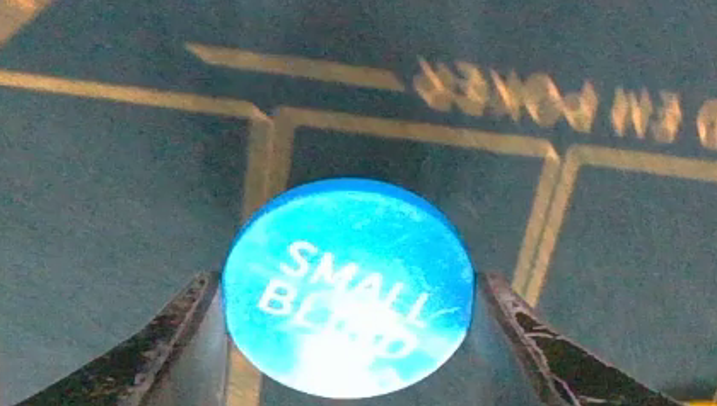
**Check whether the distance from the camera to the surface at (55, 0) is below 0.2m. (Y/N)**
Y.

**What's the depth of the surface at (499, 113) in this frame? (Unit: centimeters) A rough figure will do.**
About 15cm.

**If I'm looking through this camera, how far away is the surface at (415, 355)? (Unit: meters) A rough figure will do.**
Looks like 0.14m.

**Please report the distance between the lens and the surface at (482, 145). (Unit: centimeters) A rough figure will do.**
Looks like 16cm.

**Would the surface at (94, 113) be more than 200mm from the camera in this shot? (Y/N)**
N.

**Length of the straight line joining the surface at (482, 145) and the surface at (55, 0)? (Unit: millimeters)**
Close to 89mm.

